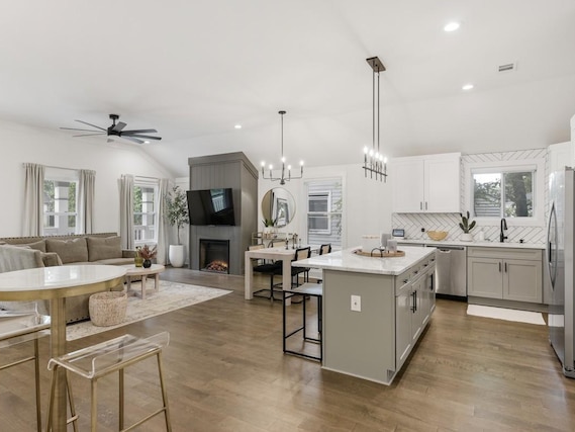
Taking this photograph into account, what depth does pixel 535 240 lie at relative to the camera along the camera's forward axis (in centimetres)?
566

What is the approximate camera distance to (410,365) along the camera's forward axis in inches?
127

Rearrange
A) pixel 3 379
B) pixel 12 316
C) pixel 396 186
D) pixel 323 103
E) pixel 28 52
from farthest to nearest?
1. pixel 396 186
2. pixel 323 103
3. pixel 28 52
4. pixel 3 379
5. pixel 12 316

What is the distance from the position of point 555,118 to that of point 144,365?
19.9ft

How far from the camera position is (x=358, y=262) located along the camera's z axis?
3197 millimetres

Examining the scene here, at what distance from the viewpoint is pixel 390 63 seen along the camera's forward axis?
3.87 metres

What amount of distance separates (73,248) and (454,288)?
21.9ft

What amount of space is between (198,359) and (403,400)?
186 cm

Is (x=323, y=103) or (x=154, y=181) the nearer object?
(x=323, y=103)

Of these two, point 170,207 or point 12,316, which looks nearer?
point 12,316

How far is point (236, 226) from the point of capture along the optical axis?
792 centimetres

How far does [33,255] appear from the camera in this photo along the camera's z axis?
410 cm

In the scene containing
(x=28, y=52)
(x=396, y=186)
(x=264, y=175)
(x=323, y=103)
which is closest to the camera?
(x=28, y=52)

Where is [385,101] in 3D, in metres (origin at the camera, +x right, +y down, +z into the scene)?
(1.45, -1.70, 5.18)

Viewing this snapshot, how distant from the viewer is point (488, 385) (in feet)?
9.42

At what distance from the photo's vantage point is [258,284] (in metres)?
6.78

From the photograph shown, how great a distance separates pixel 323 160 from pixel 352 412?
5.45 meters

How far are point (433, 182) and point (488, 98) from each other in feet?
5.20

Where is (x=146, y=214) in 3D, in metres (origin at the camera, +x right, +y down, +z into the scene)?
(-3.72, -0.03, 8.91)

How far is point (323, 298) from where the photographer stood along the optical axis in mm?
3130

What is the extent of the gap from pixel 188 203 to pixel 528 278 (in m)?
6.85

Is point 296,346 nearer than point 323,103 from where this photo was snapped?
Yes

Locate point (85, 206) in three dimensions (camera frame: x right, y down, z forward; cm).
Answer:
(-437, -20, 728)
